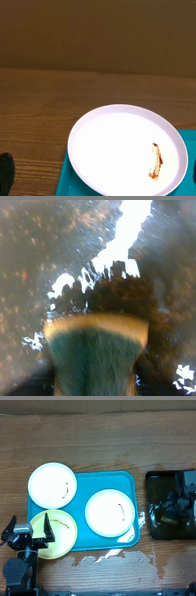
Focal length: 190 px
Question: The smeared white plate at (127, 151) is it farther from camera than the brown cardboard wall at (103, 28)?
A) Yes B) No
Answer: B

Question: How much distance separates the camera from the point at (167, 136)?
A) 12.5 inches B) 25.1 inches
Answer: A

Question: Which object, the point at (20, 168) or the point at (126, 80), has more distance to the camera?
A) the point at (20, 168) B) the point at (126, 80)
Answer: B

